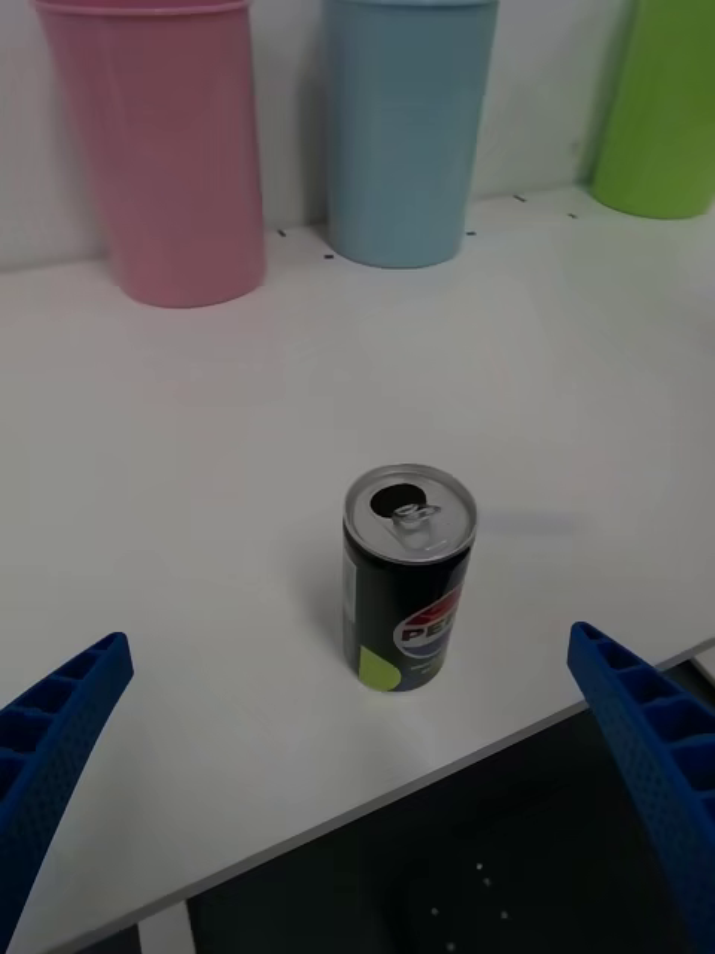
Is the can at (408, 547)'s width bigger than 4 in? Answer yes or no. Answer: no
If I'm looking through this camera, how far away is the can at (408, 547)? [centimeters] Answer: Estimated at 21.6 cm.
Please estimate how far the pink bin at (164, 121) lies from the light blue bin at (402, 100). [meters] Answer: Roughly 0.207 m.
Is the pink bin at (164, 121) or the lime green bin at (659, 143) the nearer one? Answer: The pink bin.
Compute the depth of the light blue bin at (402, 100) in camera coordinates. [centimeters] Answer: 50.9 cm from the camera.
